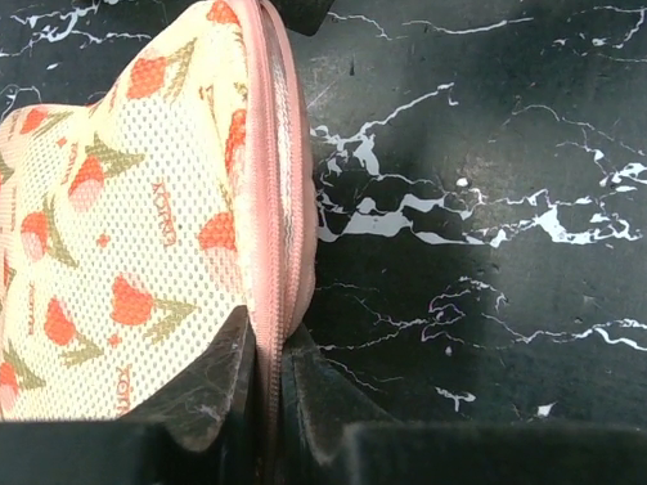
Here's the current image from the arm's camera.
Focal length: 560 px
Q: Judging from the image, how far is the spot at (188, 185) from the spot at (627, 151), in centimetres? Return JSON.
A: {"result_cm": 16.6}
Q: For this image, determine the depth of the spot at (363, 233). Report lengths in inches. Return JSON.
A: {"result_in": 10.2}
